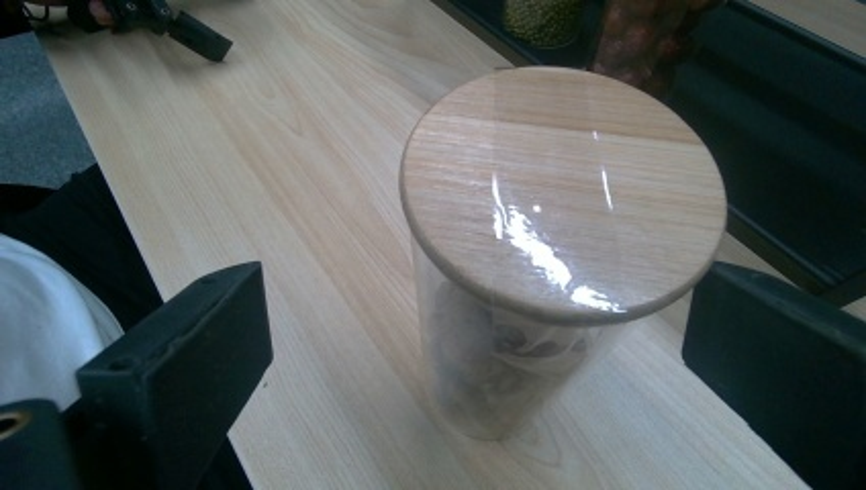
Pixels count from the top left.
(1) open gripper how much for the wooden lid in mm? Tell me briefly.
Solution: roughly 70 millimetres
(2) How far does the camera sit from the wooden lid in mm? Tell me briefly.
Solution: The camera is 98 millimetres from the wooden lid.
